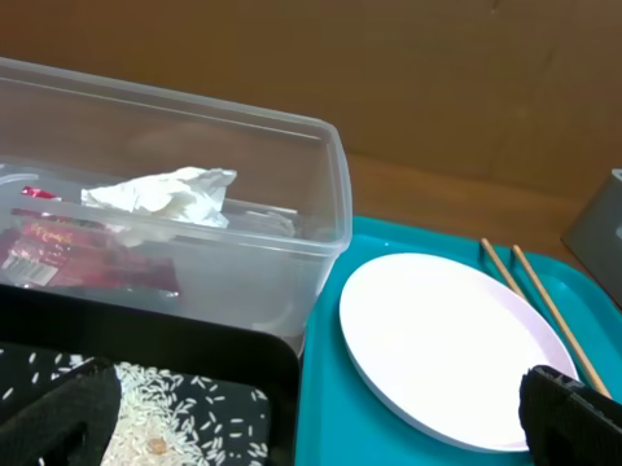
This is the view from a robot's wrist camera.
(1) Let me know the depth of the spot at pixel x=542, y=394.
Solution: 8.6 cm.
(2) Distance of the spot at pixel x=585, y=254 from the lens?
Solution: 50.0 cm.
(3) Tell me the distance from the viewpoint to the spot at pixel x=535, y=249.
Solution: 50.6 cm.
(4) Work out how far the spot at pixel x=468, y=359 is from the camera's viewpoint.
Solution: 32.3 cm.
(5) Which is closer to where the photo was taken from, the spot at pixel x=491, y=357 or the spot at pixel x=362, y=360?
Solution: The spot at pixel x=362, y=360.
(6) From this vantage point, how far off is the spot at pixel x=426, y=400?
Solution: 28.3 cm.
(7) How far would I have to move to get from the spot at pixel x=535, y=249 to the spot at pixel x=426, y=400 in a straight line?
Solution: 31.1 cm.
